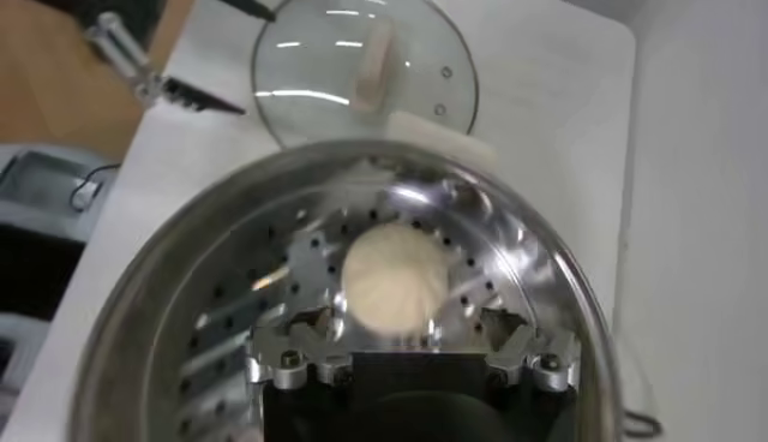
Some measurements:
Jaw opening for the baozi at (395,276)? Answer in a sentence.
I'd say 0.072 metres.

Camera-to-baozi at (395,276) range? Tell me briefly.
About 0.253 metres from the camera.

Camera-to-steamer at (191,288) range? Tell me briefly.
Somewhere near 0.265 metres.

